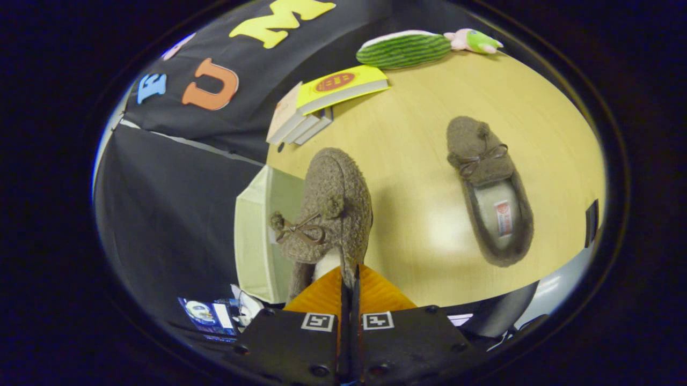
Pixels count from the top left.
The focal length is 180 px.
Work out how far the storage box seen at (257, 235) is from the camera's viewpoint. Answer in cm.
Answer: 41.3cm
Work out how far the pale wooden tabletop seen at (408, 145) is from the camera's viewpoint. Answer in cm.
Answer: 32.5cm
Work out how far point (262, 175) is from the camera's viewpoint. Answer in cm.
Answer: 31.8cm
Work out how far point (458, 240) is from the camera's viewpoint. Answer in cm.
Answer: 23.2cm
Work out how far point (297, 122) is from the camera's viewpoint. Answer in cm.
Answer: 46.7cm
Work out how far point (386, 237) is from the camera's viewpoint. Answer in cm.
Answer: 31.4cm
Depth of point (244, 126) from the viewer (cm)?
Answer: 77.4cm
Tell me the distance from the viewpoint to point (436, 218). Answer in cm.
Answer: 26.4cm
